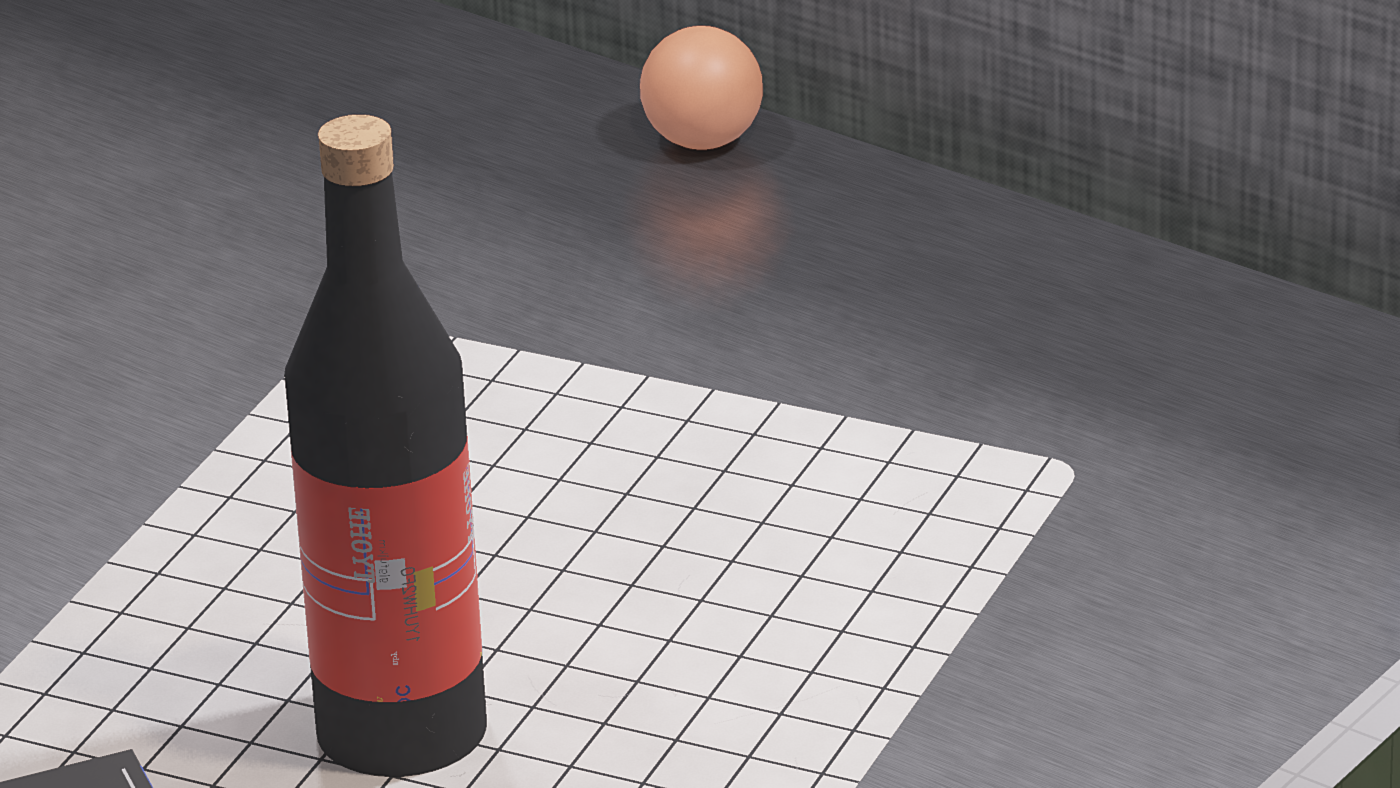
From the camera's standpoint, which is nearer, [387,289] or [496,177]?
[387,289]

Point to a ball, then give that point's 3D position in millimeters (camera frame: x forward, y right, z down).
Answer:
(701, 87), at (2828, 1, -158)

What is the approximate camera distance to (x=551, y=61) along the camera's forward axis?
296.0 cm

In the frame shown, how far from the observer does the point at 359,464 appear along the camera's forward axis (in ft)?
7.59

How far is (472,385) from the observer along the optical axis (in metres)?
2.67

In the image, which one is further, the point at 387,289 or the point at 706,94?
the point at 706,94

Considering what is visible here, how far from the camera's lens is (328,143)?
226.4 cm

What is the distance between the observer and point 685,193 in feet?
9.29

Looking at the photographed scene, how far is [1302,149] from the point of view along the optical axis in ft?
9.05

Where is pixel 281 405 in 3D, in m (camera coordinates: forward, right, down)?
(2.666, -0.204, 0.006)

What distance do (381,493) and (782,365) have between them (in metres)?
0.41

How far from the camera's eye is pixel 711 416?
2642 mm

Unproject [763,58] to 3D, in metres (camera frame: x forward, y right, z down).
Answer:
(2.964, 0.034, -0.182)

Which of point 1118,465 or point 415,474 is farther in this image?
point 1118,465

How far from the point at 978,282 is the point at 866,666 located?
34.3cm

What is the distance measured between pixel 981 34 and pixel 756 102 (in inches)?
4.86

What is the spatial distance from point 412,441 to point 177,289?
48.2 centimetres

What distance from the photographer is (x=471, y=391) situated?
2670 millimetres
